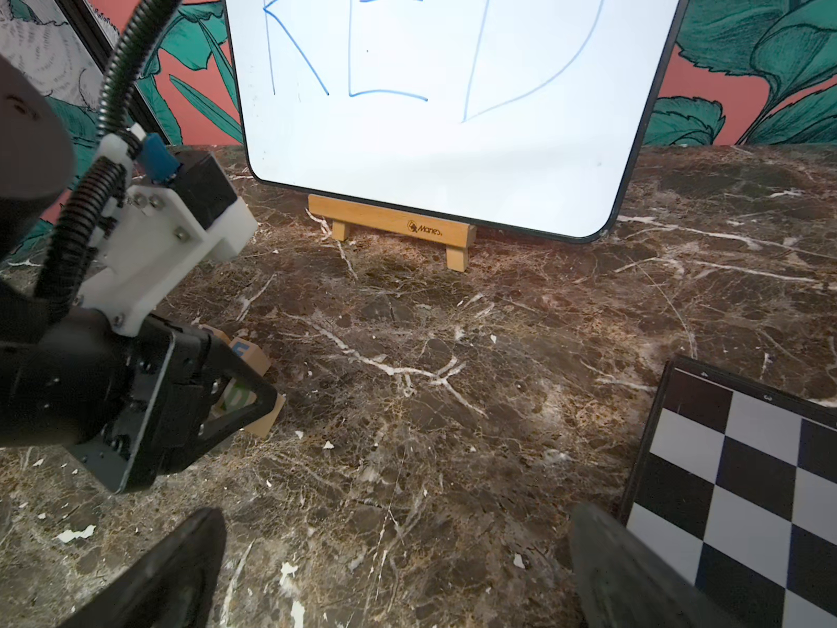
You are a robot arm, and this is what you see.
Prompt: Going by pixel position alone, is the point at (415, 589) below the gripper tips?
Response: Yes.

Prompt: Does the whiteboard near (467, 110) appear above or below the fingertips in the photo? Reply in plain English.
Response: In the photo, the whiteboard near (467, 110) is above the fingertips.

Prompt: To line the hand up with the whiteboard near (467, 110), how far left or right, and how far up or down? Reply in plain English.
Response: For a straight-on approach to the whiteboard near (467, 110), shift the end effector 6.4 cm to the right and 10.5 cm up.

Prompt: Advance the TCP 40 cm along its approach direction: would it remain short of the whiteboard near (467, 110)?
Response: no

